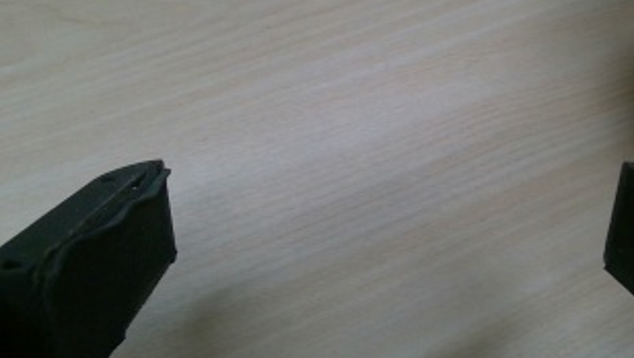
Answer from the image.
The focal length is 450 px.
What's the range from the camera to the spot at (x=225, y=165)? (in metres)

0.128

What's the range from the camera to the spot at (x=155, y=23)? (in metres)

0.151

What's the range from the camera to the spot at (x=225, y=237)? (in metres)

0.119

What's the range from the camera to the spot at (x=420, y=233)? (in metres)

0.120

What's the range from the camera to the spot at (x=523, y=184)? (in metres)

0.128

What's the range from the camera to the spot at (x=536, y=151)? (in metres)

0.134

